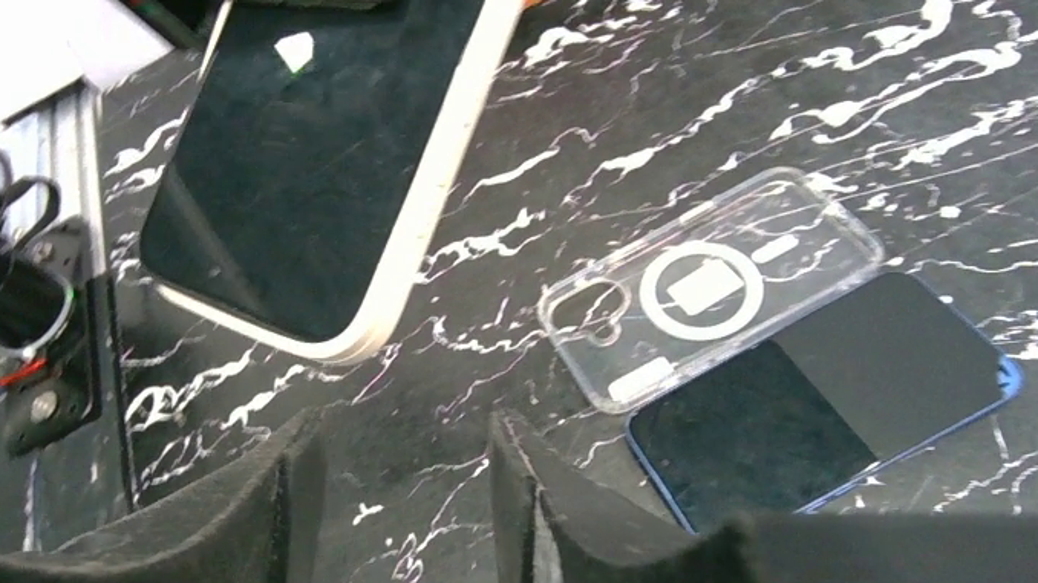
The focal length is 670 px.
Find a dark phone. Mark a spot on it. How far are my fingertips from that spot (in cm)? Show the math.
Where the fingertips would meet: pixel (405, 422), depth ≈ 14.9 cm
Dark phone: pixel (879, 374), depth ≈ 28.2 cm
Ahead = object depth - fingertip depth = 28.2 - 14.9 = 13.3 cm
Right of the fingertips ≈ 19.6 cm
Down from the fingertips ≈ -0.4 cm
Total distance = √(ahead² + right² + down²) = √(13.3² + 19.6² + (-0.4)²) = 23.7 cm
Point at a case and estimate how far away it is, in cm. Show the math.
Position in the image: (703, 286)
Edges: (566, 362), (844, 210)
Span in the image = √((844 - 566)² + (362 - 210)²) = 317 px
Real span ≈ 15.5 cm
Depth = focal length · real span / span in the image = 670 · 15.5 / 317 = 32.8 cm
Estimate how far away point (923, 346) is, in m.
0.282
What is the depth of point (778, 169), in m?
0.340
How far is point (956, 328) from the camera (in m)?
0.281
